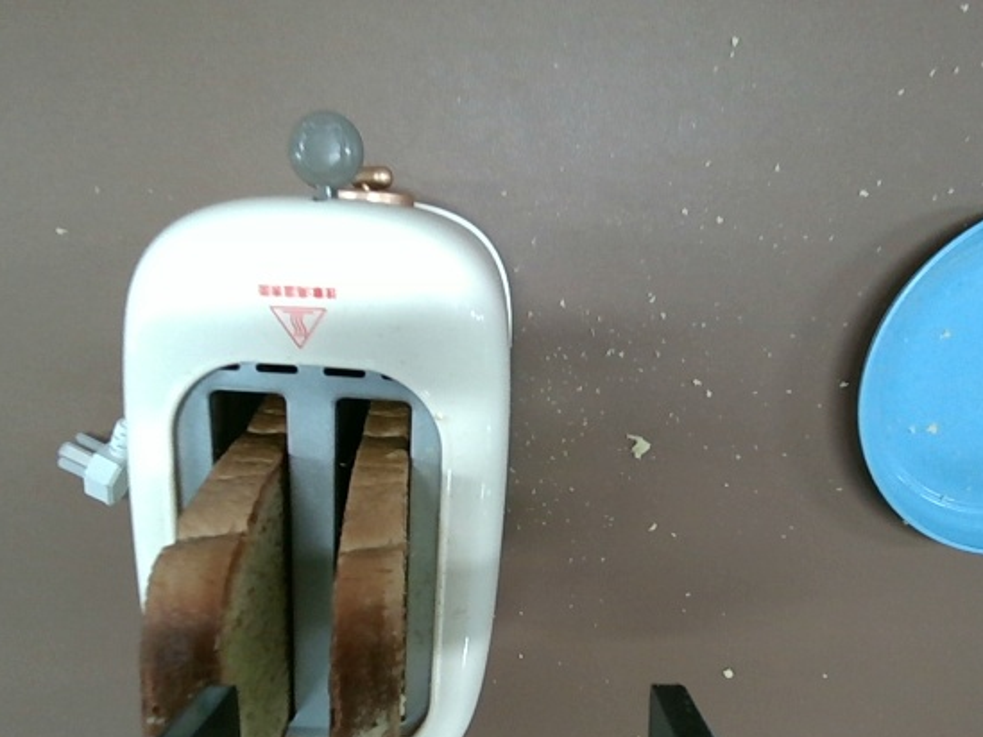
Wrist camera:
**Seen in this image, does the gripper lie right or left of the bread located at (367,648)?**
right

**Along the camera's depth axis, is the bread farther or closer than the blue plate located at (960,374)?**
closer

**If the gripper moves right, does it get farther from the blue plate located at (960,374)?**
no

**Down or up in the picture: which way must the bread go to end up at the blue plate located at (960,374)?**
up

